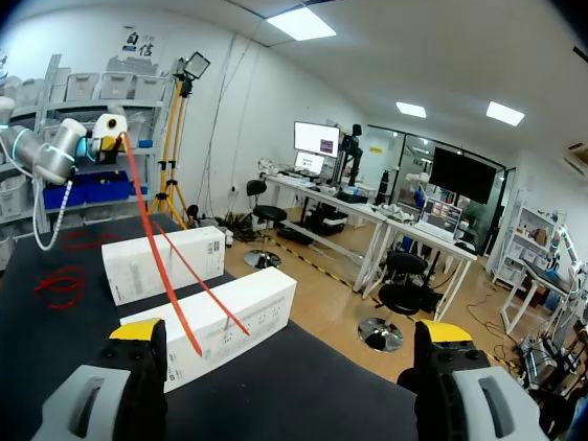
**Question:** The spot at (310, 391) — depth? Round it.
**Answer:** 26 centimeters

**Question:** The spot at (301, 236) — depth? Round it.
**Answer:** 293 centimeters

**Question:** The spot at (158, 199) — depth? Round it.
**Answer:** 168 centimeters

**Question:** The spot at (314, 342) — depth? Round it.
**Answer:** 37 centimeters

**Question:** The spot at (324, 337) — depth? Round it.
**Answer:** 134 centimeters

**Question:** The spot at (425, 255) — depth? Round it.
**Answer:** 283 centimeters

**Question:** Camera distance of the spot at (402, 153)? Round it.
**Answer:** 498 centimeters

